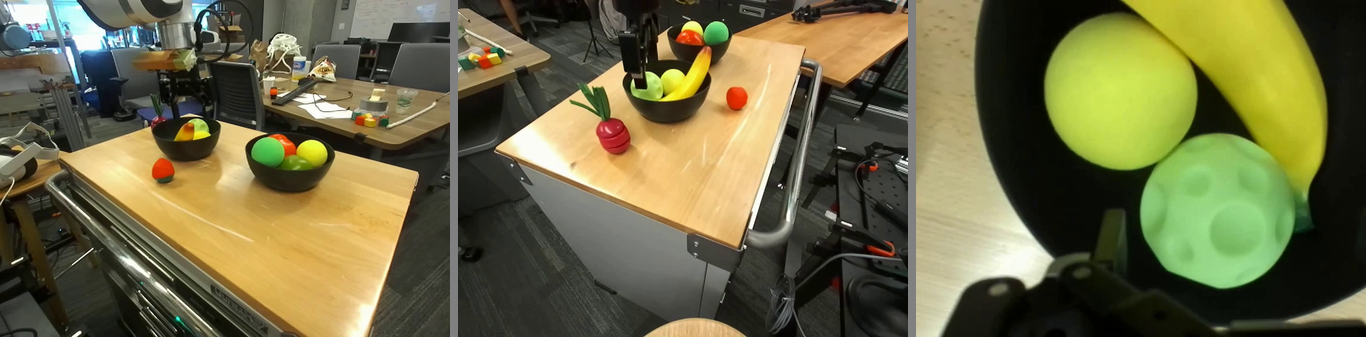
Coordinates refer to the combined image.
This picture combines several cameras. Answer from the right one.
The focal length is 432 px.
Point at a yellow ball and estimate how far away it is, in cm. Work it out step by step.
Position in the image: (1120, 90)
Opposite edges: (1070, 149), (1164, 38)
Size in pixels = sqrt((1164 - 1070)^2 + (149 - 38)^2) = 145 px
Physical size: about 5.1 cm
Distance from the camera = focal length * physical size / size in pixels = 432 * 5.1 / 145 = 15.2 cm
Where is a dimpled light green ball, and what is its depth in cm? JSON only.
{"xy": [1216, 205], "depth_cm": 15.3}
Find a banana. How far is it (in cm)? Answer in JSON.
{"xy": [1267, 75], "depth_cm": 15.5}
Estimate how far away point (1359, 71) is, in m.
0.179
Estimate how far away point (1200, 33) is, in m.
0.146
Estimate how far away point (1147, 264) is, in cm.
19.5
